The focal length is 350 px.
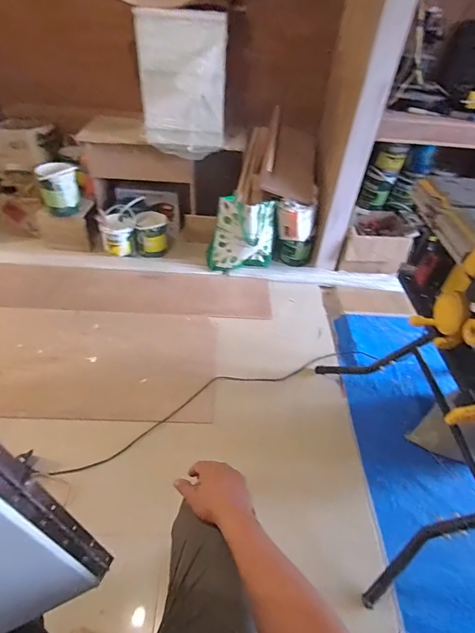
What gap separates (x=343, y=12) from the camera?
159.9cm

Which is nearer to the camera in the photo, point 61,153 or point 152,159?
point 152,159

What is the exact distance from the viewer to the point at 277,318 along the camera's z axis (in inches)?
68.85

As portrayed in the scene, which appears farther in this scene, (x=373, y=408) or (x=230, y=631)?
(x=373, y=408)

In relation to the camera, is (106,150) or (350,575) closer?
(350,575)

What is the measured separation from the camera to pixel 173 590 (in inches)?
21.09

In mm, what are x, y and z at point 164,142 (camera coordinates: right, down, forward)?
(-344, -822, 1669)

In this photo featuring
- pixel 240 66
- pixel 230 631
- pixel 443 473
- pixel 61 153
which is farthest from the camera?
pixel 61 153

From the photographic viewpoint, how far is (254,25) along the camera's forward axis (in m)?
1.621

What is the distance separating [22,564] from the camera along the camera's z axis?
469 millimetres

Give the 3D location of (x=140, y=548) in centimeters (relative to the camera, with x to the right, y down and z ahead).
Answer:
(-28.1, 67.1, 102.1)

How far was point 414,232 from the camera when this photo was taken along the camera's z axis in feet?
6.104

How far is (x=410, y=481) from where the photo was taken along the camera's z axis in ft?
3.941

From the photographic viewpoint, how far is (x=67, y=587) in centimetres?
49.7

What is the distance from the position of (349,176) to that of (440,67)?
810 millimetres

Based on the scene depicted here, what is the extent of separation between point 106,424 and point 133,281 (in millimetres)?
769

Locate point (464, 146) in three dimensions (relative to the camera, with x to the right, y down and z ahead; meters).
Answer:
(1.021, -0.767, 1.591)

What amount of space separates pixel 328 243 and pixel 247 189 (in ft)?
1.678

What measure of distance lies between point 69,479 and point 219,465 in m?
0.728

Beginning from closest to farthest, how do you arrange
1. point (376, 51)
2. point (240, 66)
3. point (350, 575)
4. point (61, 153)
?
point (350, 575), point (376, 51), point (240, 66), point (61, 153)

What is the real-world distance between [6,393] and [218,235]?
1.164 metres

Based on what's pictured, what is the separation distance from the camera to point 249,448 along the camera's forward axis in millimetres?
1315

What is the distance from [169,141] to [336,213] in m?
0.874
